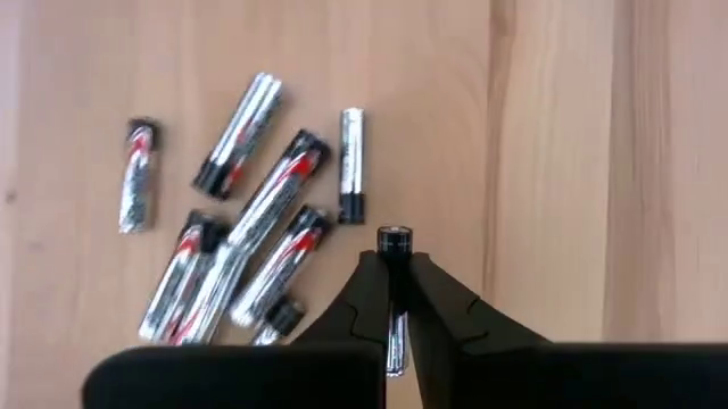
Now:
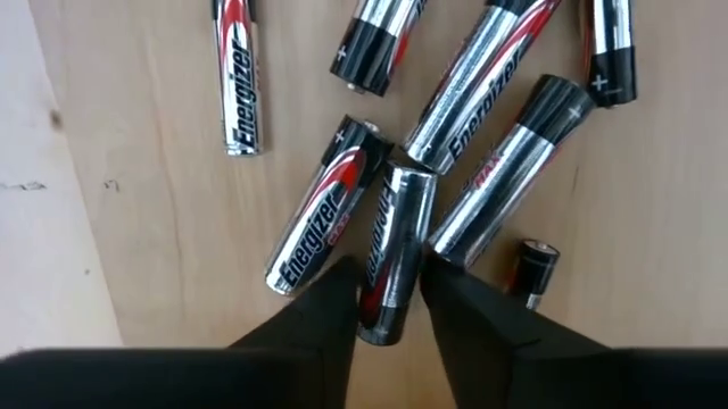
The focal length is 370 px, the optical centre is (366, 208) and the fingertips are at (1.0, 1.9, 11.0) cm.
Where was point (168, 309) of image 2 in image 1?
[57, 345]
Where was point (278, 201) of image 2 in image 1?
[154, 266]
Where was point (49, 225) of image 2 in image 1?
out of view
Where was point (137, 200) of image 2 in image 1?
[51, 258]
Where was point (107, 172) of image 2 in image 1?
[35, 236]
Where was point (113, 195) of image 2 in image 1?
[35, 253]
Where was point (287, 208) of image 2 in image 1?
[157, 271]
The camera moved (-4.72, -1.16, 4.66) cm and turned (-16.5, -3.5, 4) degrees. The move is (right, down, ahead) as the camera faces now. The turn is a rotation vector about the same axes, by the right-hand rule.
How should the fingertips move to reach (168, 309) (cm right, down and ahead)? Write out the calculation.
Same point in image 1: (57, 345)
Lens distortion: small
Corrected for the turn = (57, 345) rotated by (16.5, 3.5, -4) degrees = (117, 247)
Parallax in y = 247 − 309 = -62 px
Pixels from centre = 247 − 208 = 39 px
Depth = (focal length × move down − pixels from centre × move ahead) / parallax = (370 × (-1.16) − 39 × 4.66) / (-62) = (-429.2 − 181.74) / (-62) = -610.94 / (-62) = 9.9 cm
Right of the camera = (x − centre x) × depth / focal length = (168 − 366) × 9.9 / 370 = -5.3 cm
Down from the camera = (y − centre y) × depth / focal length = (309 − 208) × 9.9 / 370 = 2.7 cm
From the fingertips = (right, down, depth) − fingertips = (-5.3, 2.7, 9.9) − (1.0, 1.9, 11.0) = (-6.3, 0.8, -1.1) cm
Between the fingers? no
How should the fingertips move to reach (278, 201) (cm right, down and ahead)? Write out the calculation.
Same point in image 1: (154, 266)
Lens distortion: small
Corrected for the turn = (154, 266) rotated by (16.5, 3.5, -4) degrees = (185, 172)
Parallax in x = 185 − 278 = -93 px
Pixels from centre = 185 − 366 = -181 px
Depth = (focal length × move right − pixels from centre × move ahead) / parallax = (370 × (-4.72) − (-181) × 4.66) / (-93) = (-1746.4 − (-843.46)) / (-93) = -902.94 / (-93) = 9.7 cm
Right of the camera = (x − centre x) × depth / focal length = (278 − 366) × 9.7 / 370 = -2.3 cm
Down from the camera = (y − centre y) × depth / focal length = (201 − 208) × 9.7 / 370 = -0.2 cm
From the fingertips = (right, down, depth) − fingertips = (-2.3, -0.2, 9.7) − (1.0, 1.9, 11.0) = (-3.3, -2.1, -1.3) cm
Between the fingers? no
